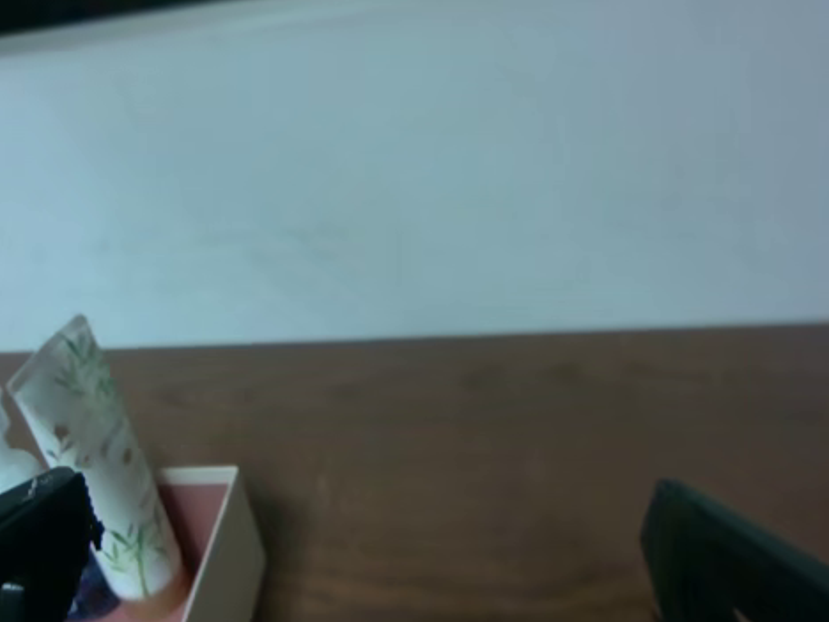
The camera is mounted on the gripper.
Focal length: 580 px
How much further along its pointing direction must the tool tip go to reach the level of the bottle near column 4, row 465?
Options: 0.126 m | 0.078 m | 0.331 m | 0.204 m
0.204 m
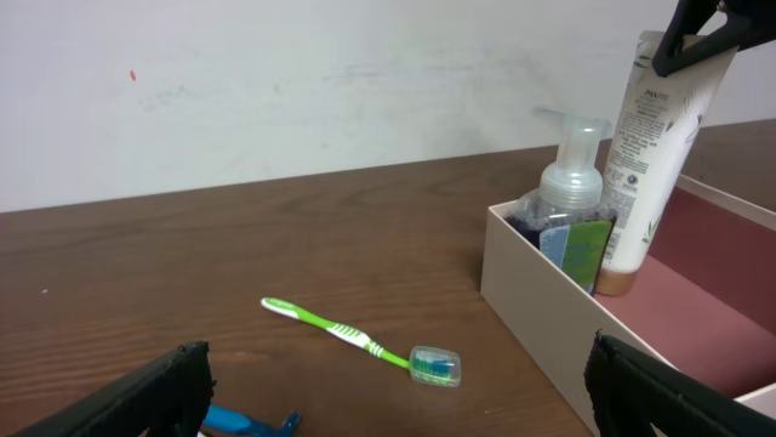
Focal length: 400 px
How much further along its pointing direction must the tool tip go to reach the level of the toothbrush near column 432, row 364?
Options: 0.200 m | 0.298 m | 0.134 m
0.134 m
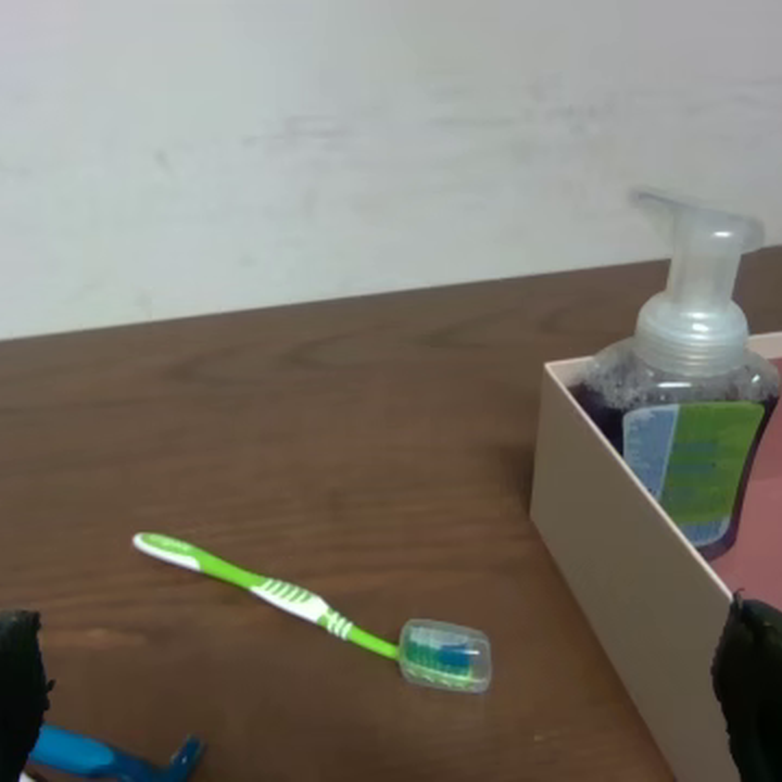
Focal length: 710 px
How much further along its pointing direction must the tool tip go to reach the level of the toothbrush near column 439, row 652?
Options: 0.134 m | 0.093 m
0.134 m
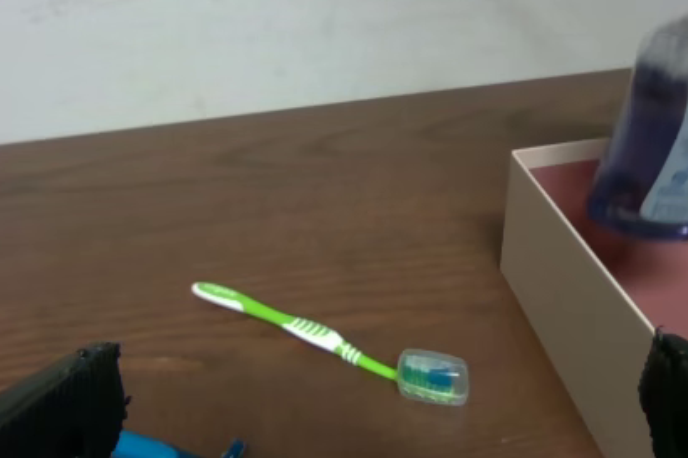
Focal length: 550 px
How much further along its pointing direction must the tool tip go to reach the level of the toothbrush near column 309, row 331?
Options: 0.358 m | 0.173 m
0.173 m
